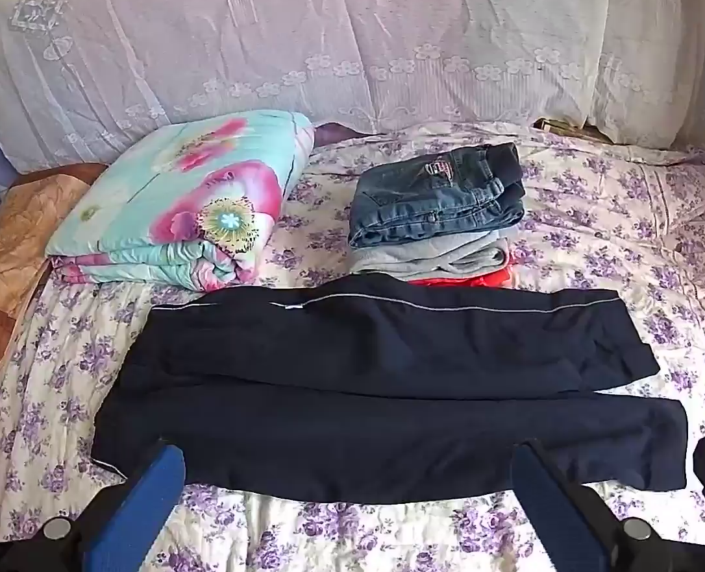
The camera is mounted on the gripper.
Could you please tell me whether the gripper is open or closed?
The gripper is open.

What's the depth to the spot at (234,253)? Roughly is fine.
547 mm.

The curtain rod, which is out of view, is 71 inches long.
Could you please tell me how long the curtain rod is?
The curtain rod is 71 inches long.

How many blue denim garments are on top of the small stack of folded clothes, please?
Just one

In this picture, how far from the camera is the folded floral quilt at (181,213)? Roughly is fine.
549 mm.

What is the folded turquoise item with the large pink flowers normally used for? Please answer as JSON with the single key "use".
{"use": "keeping warm in bed"}

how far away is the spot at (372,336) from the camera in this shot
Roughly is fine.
466 mm.

